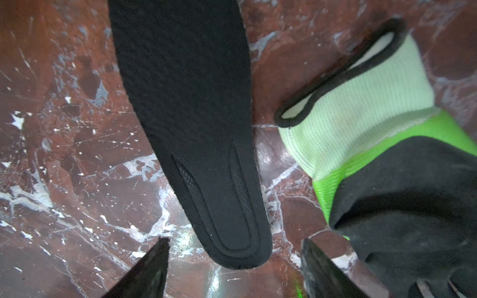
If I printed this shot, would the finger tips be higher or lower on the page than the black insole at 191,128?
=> Lower.
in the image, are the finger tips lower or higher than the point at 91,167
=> Lower.
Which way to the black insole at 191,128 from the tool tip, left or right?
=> Left.
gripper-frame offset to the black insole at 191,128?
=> Left: 0.029 m, up: 0.049 m and forward: 0.044 m.
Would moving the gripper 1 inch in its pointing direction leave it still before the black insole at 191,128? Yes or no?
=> Yes.
